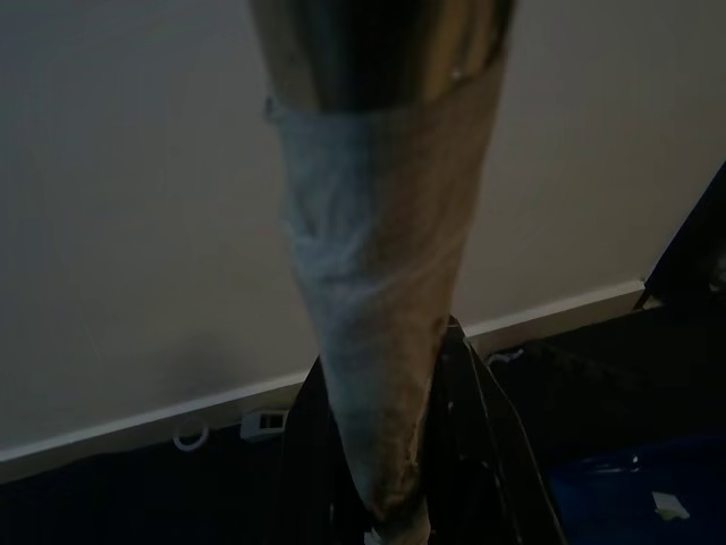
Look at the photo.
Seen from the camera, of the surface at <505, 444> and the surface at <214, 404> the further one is the surface at <214, 404>.
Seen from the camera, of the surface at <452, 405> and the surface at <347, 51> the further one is the surface at <452, 405>.
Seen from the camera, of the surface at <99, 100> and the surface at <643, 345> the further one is the surface at <643, 345>.
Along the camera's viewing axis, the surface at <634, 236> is 726 mm out.
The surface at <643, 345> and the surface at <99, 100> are 884 mm apart.
